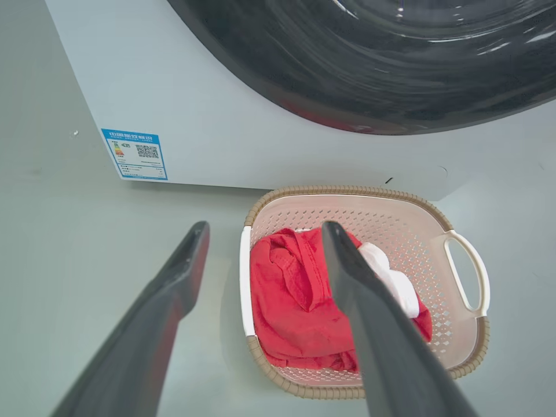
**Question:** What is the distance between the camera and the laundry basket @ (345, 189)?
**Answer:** Around 14.8 inches.

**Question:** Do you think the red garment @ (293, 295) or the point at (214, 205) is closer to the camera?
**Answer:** The red garment @ (293, 295).

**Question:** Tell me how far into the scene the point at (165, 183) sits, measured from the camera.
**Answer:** Around 19.2 inches.

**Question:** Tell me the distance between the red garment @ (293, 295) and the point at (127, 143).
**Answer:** Around 12.0 inches.

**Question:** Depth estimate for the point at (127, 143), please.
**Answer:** Around 14.6 inches.

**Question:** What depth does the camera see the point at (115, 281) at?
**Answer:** Around 15.2 inches.

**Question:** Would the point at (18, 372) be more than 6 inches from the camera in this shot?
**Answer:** Yes.

